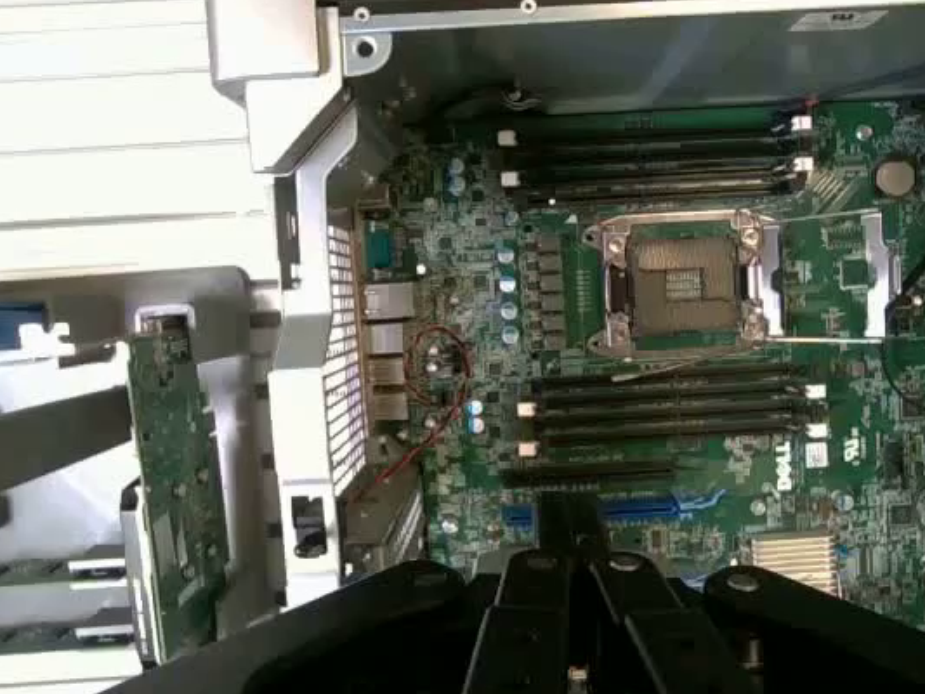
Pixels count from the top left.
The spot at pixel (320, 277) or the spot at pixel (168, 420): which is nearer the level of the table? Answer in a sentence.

It's the spot at pixel (168, 420).

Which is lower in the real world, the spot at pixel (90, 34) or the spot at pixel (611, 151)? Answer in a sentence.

The spot at pixel (90, 34) is lower.

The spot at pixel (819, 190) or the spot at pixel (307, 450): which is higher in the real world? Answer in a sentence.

It's the spot at pixel (307, 450).

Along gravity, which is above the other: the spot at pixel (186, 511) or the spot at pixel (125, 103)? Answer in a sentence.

The spot at pixel (186, 511) is higher.

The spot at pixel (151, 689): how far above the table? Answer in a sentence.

It's 297mm up.

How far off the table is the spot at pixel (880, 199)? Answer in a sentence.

Its height is 17mm.

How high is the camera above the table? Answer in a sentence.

It's 374mm up.

